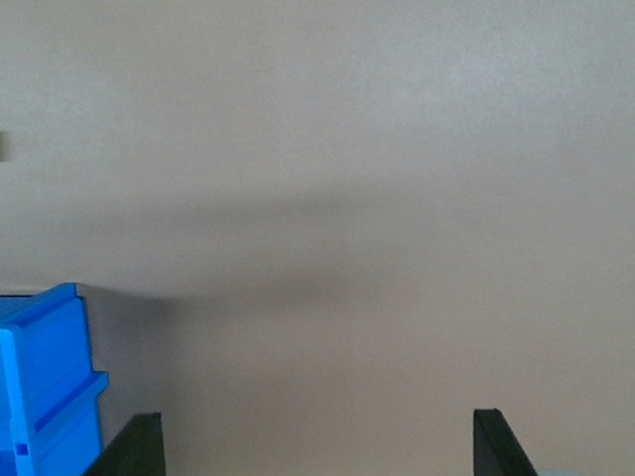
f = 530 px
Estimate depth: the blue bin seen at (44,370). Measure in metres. The camera is 0.578 metres from the blue bin seen at (44,370).
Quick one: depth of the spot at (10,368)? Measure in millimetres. Maybe 528 millimetres.
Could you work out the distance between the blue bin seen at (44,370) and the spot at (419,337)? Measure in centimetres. roughly 40.9 centimetres
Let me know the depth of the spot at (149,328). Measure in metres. Roughly 0.657 metres.
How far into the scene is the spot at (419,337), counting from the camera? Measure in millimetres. Approximately 609 millimetres.
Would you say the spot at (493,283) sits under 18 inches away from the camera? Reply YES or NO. NO
